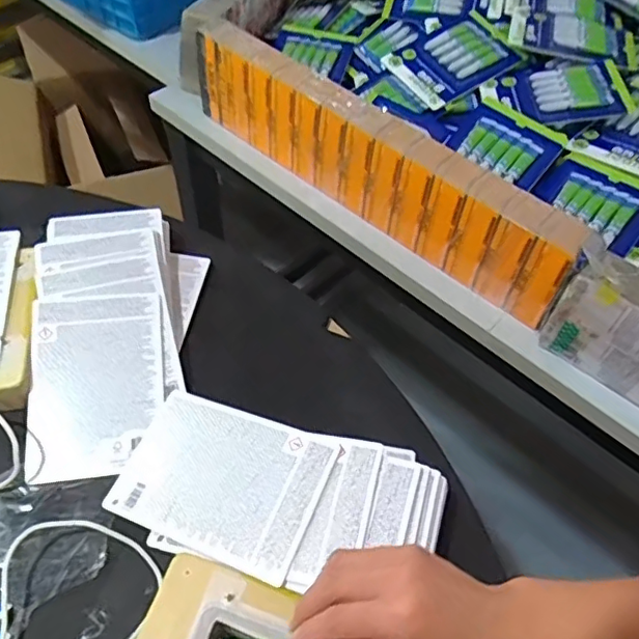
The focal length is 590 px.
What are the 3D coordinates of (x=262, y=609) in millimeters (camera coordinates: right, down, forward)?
(-40, 204, 413)

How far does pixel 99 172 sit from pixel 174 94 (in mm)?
580

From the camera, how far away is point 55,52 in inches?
56.44

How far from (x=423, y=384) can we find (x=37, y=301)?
1.08 metres

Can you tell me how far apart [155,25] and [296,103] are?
37.0 cm

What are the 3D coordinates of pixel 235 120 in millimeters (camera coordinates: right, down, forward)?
(-109, -259, 767)

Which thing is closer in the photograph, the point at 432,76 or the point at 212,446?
the point at 212,446

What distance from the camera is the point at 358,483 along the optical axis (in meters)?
0.45

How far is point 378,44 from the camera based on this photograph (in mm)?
832

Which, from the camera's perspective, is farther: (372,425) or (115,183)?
(115,183)

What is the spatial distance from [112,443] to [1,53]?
2.23 meters

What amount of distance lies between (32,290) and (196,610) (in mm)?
331

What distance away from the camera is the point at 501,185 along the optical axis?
0.57 m

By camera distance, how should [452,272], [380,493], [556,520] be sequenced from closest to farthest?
[380,493] < [452,272] < [556,520]

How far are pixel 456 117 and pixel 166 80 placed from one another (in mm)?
441

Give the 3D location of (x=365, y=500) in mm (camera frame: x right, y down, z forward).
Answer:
(35, 138, 447)

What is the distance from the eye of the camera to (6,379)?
50.9 cm

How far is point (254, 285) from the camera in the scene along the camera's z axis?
63.1 cm

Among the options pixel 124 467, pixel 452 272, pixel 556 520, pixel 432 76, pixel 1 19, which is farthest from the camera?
pixel 1 19

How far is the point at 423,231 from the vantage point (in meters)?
0.64

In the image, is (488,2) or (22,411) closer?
(22,411)

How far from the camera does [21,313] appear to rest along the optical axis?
1.786 ft

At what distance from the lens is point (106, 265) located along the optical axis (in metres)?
0.58
